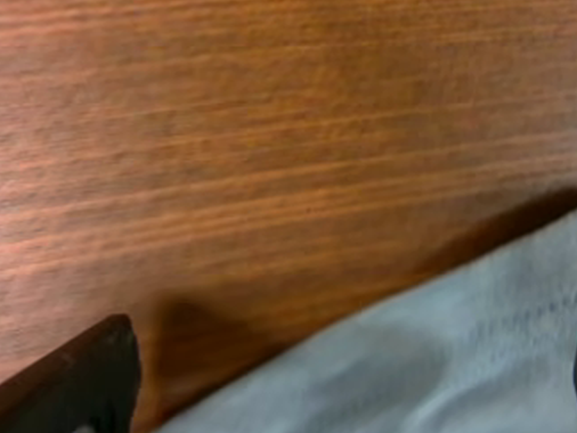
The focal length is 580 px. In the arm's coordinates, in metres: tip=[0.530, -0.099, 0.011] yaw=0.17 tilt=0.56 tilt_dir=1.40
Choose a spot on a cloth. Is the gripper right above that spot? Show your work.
Cloth: at (435, 378)
Where the gripper would land: (335, 315)
Offset right in the image: about 0.021 m
Offset up in the image: about -0.015 m
Image right, in the arm's axes = (cos(yaw), sin(yaw)) = (cos(0.17), sin(0.17)) = (0.986, 0.169)
Image up, in the arm's axes = (-sin(yaw), cos(yaw)) = (-0.169, 0.986)
Move = offset right * image right + offset up * image up = 0.021 * (0.986, 0.169) + (-0.015) * (-0.169, 0.986) = (0.023, -0.011) m
Target = tip + move = (0.530, -0.099) + (0.023, -0.011) = (0.553, -0.110) m
Distance to move = sqrt(0.023^2 + (-0.011)^2) = 0.025 m
Lined up (within 0.02 m)? 0.025 >= 0.02, so no
